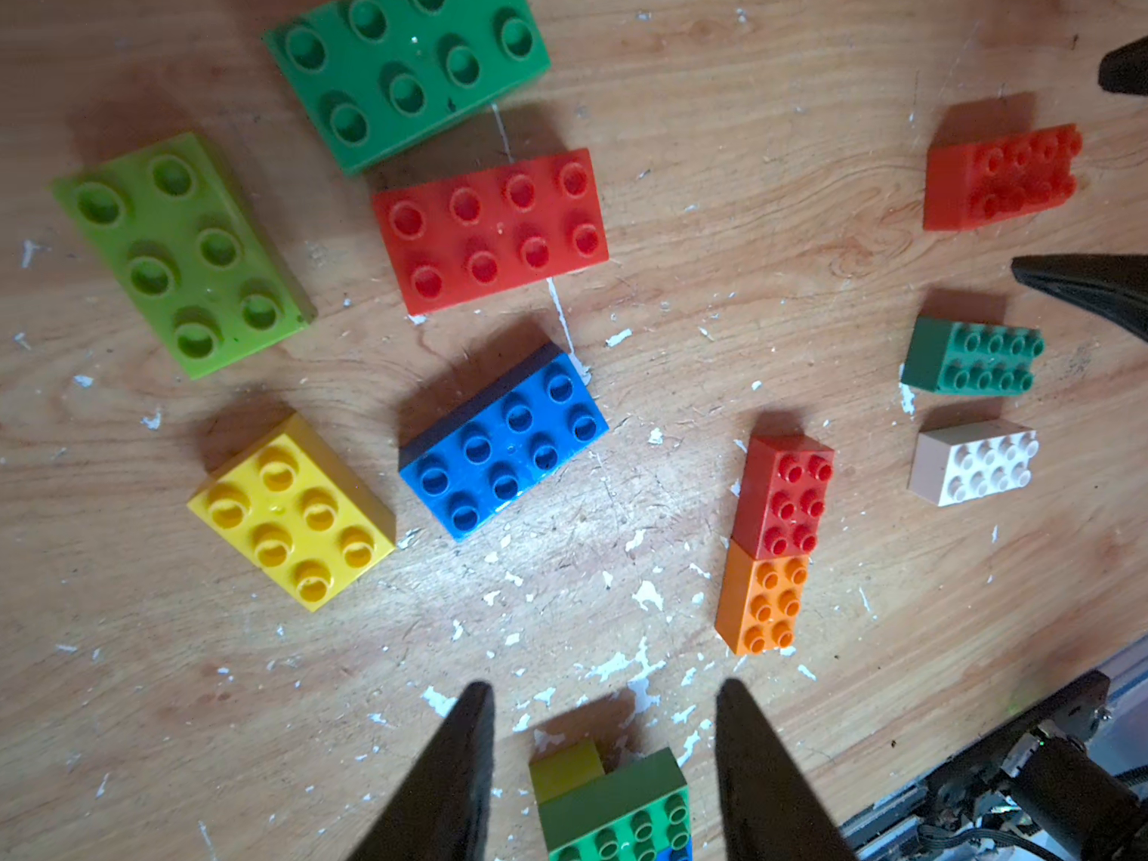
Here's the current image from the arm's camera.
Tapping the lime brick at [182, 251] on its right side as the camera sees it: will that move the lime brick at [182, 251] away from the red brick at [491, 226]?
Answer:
yes
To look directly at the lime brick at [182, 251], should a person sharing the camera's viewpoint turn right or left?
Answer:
left
